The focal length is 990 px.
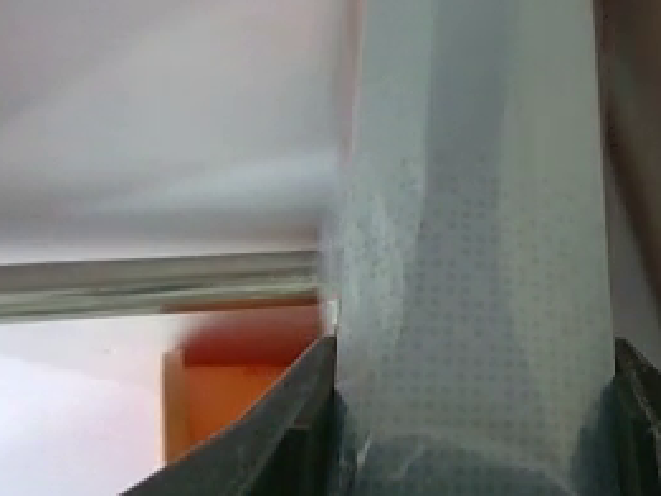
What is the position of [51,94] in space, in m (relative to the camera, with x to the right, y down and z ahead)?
(-0.096, -0.054, 0.364)

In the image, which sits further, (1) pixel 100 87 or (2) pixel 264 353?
(2) pixel 264 353

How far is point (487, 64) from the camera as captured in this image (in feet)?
0.469

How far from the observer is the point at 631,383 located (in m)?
0.117

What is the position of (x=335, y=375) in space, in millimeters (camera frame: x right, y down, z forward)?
(1, 16, 125)

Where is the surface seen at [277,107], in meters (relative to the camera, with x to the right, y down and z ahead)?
(-0.019, -0.053, 0.381)

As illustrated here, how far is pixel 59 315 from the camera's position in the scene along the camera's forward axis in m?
0.433

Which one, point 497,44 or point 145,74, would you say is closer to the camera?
point 497,44

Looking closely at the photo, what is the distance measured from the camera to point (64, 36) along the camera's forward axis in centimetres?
34.0

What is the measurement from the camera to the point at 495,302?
0.125 m

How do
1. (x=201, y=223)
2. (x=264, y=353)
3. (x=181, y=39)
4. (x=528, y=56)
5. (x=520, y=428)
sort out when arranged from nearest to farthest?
(x=520, y=428) → (x=528, y=56) → (x=181, y=39) → (x=201, y=223) → (x=264, y=353)

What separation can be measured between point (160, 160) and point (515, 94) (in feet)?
0.910

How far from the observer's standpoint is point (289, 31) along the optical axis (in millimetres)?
348

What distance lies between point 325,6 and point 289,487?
26.7 cm

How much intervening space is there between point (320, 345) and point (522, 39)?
5.4cm

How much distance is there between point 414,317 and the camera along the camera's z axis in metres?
0.126

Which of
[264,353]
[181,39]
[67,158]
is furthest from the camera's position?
[264,353]

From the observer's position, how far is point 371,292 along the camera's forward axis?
129 mm

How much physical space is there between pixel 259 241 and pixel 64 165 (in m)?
0.094

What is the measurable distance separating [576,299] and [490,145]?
0.086 feet

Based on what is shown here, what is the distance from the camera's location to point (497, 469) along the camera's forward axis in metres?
0.114

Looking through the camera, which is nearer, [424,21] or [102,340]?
[424,21]
